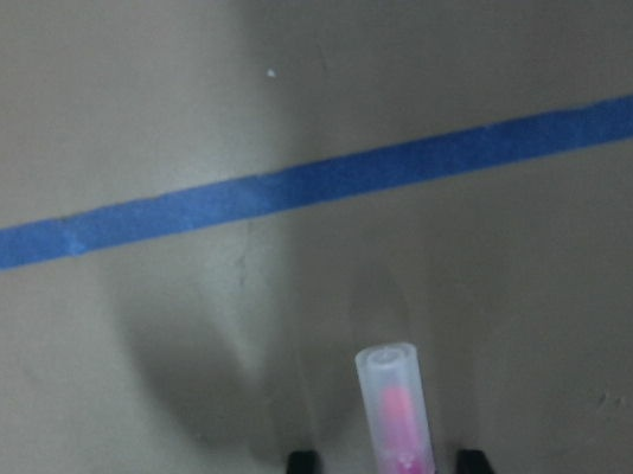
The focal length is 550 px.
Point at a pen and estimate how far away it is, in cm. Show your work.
Location: (389, 367)
Edges: (377, 462), (431, 454)
Apparent span = sqrt((431 - 377)^2 + (462 - 454)^2) = 55 px
Real span: about 1.4 cm
Distance from the camera = focal length * real span / apparent span = 550 * 1.4 / 55 = 14.0 cm
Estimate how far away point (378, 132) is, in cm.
12.8
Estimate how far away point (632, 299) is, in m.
0.140
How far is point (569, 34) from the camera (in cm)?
12.4
